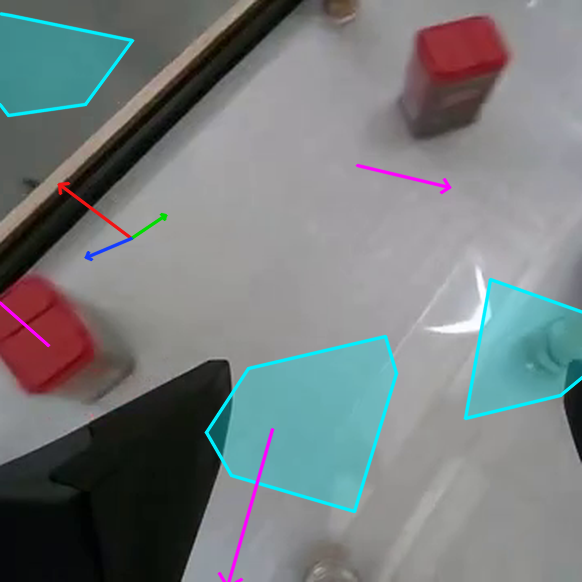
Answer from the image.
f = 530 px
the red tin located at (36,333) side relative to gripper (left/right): Left.
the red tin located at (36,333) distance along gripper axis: 183 mm.
